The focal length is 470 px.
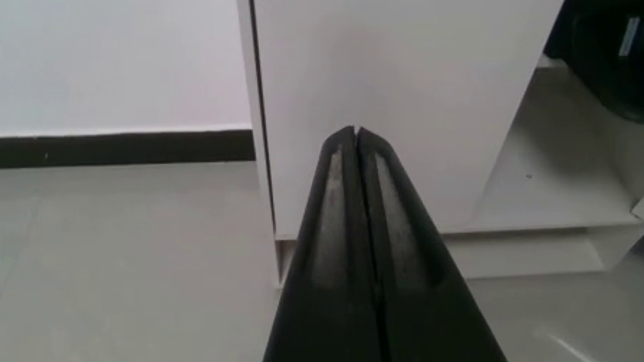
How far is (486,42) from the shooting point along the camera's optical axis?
1.089ft

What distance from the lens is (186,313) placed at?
1.893ft

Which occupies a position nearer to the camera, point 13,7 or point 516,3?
point 516,3

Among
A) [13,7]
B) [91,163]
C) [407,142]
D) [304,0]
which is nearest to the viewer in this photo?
[304,0]

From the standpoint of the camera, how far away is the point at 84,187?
676mm

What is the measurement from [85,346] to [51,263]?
129mm

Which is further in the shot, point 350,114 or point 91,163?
point 91,163

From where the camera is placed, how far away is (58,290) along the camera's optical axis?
591 mm

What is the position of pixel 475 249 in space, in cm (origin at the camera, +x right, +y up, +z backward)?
(20.0, -8.9, -62.2)

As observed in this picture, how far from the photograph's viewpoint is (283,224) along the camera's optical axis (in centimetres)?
47.6

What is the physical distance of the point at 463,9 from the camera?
12.25 inches

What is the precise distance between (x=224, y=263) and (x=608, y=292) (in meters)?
0.499

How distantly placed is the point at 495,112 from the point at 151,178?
19.55 inches

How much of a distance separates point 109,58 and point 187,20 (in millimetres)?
116

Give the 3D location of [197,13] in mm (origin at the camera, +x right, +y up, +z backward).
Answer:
(-147, 197, -545)

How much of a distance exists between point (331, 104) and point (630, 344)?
49.3 centimetres

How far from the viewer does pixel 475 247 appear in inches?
24.52

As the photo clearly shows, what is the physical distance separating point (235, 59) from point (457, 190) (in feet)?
1.055

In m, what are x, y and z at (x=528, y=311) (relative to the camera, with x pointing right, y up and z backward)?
(0.257, -0.163, -0.596)

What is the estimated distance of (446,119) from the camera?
0.386 meters

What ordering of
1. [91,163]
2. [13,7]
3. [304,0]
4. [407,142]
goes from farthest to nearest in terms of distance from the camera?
1. [91,163]
2. [13,7]
3. [407,142]
4. [304,0]

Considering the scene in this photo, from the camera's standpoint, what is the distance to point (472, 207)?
0.484m
